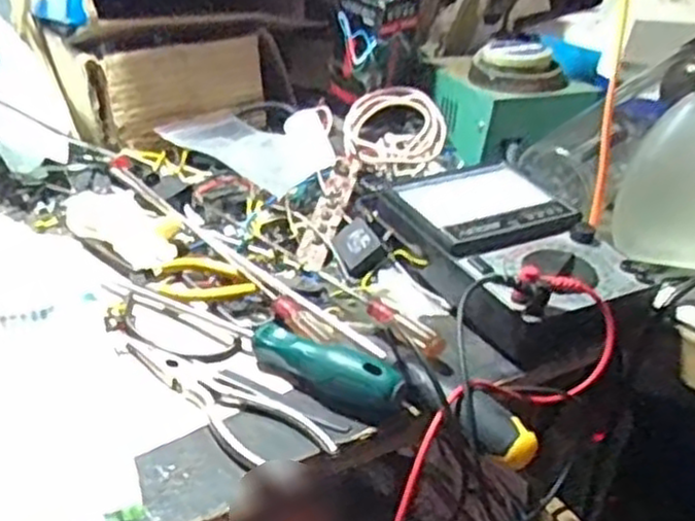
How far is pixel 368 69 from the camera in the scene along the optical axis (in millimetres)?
709

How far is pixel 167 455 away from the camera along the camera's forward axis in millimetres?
393

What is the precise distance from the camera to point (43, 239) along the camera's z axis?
556mm

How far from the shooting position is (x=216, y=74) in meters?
0.673

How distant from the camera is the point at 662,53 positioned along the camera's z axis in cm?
75.6

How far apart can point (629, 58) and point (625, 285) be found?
33.9 centimetres

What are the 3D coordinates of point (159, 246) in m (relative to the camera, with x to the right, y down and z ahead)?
(-0.135, -0.009, 0.544)

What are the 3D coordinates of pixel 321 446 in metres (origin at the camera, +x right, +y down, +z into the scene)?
(-0.015, 0.100, 0.410)

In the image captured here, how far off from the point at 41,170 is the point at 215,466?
0.359m

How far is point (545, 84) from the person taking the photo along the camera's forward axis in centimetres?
69.4

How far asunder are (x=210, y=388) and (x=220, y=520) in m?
0.087

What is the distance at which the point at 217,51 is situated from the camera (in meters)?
0.668

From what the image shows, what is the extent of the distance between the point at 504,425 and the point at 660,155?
0.839 ft

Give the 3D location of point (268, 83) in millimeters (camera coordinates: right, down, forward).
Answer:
(-74, -154, 710)

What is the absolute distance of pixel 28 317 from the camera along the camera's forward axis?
1.574 feet

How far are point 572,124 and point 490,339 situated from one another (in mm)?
279

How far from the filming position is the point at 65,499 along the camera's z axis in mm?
353
